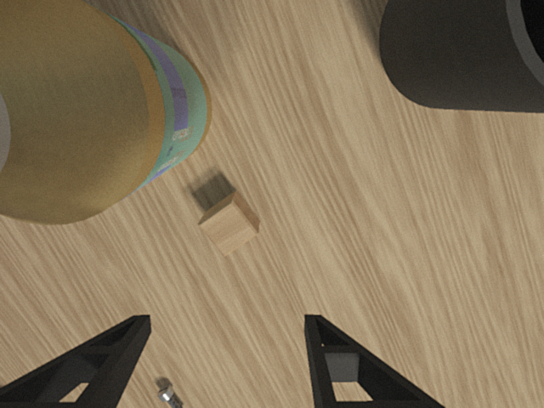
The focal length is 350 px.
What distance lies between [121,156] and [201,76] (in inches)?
3.72

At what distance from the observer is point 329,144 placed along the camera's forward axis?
0.179 m

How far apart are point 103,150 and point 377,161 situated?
139 mm

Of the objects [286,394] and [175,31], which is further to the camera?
[286,394]

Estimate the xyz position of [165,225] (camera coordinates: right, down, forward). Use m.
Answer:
(-0.059, 0.012, 0.192)

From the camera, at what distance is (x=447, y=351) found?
0.214m

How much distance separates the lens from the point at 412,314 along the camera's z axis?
0.207m

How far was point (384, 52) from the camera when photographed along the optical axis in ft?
0.523

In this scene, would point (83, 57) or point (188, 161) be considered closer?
point (83, 57)

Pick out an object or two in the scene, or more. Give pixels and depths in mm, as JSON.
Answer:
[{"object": "bottle", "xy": [88, 110], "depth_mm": 74}, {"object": "block", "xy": [229, 223], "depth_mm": 168}, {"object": "bolt", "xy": [168, 396], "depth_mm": 214}]

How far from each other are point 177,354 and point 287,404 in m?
0.079

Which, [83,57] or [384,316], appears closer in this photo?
[83,57]

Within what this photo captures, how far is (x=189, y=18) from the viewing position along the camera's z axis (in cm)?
16.3

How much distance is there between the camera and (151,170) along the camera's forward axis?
4.07 inches

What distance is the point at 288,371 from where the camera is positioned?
0.717 feet

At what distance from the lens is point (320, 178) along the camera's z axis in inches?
7.24

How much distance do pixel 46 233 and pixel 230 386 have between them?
0.144 meters

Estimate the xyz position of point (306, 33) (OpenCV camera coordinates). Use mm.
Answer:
(16, -81, 164)
